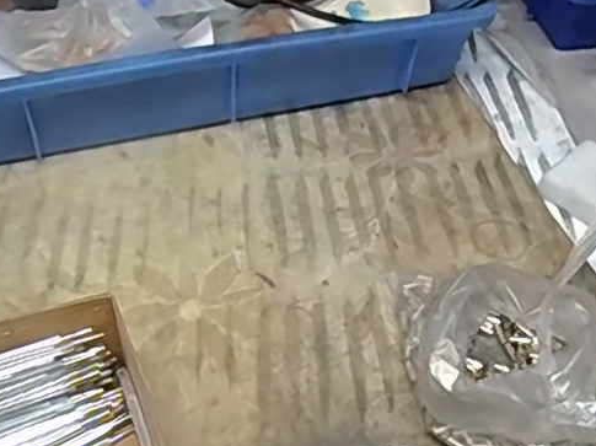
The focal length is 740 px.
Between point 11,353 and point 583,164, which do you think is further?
point 583,164

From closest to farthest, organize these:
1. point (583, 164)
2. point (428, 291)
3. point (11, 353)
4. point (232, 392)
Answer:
1. point (11, 353)
2. point (232, 392)
3. point (428, 291)
4. point (583, 164)

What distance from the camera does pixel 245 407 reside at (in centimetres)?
42.2

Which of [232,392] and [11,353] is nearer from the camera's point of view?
[11,353]

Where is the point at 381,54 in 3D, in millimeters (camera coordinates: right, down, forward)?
(64, -129, 575)

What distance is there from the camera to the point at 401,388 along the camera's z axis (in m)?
0.436

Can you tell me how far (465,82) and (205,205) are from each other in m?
0.261

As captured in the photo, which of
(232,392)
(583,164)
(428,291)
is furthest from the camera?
(583,164)

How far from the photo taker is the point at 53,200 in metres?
0.520

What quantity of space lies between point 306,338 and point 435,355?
0.094 meters

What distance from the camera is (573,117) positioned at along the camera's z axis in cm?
61.9

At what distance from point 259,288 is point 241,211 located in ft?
0.227

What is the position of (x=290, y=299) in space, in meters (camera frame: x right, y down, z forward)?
(-0.005, 0.049, 0.476)

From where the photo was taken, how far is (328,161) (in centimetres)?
56.7

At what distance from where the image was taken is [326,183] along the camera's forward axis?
55.4cm

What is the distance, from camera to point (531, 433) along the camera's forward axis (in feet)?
1.285

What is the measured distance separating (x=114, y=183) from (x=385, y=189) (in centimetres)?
19.8

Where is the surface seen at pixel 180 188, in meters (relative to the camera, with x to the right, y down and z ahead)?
(-0.086, -0.025, 0.537)

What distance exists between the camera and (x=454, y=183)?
55.6cm

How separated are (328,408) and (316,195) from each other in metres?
0.175

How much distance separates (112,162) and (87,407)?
0.212 m

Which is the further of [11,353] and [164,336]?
[164,336]

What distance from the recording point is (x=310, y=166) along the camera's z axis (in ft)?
1.851
